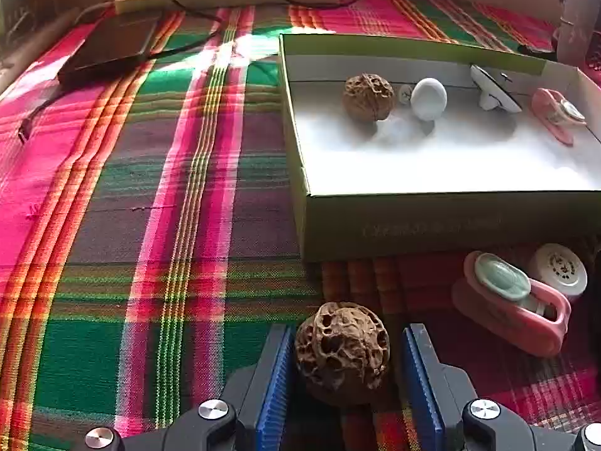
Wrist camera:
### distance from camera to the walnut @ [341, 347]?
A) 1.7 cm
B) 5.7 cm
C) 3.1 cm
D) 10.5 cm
D

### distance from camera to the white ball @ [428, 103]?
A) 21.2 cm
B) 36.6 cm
A

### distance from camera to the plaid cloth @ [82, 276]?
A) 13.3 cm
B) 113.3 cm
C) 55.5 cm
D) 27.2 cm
A

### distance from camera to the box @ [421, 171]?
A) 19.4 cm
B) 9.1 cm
A

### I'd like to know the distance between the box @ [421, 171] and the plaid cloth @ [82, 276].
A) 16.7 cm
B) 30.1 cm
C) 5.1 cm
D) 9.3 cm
A

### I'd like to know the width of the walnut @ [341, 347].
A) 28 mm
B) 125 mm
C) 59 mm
A

